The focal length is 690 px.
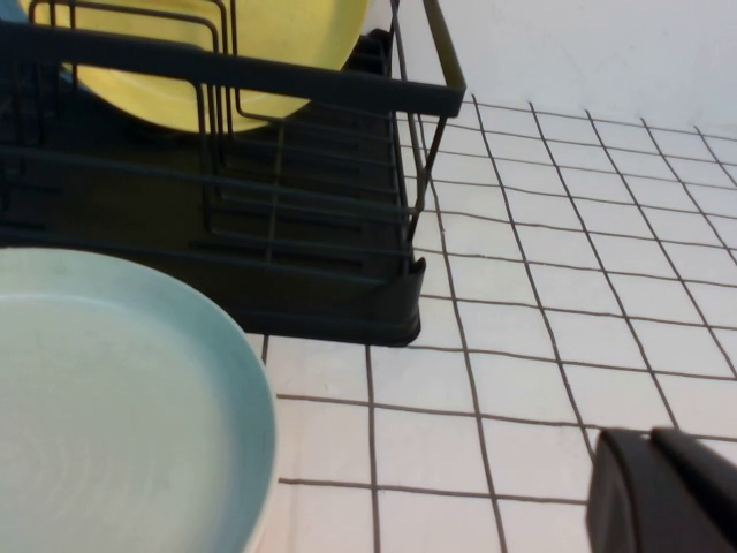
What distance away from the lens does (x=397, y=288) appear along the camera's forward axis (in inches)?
12.81

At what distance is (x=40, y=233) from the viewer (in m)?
0.327

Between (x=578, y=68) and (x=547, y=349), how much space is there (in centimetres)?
30.1

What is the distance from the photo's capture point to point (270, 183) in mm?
403

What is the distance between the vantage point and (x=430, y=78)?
0.562 m

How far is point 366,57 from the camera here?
0.511m

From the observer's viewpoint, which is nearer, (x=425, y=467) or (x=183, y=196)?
(x=425, y=467)

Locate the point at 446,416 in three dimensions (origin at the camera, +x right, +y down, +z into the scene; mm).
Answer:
(39, 60, 314)

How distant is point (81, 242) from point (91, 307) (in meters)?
0.036

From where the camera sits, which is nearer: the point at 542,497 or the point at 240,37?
the point at 542,497

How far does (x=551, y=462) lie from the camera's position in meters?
0.308

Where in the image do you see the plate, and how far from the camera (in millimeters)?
(104, 404), 277 millimeters

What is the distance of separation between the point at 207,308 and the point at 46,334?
0.067m

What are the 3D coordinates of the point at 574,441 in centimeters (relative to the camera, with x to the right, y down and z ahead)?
(9.8, 7.2, 31.9)

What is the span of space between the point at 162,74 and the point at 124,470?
5.74 inches

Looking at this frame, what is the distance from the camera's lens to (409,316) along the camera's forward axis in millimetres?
336

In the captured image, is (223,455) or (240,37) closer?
(223,455)

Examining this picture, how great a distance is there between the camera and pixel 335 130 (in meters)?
0.446
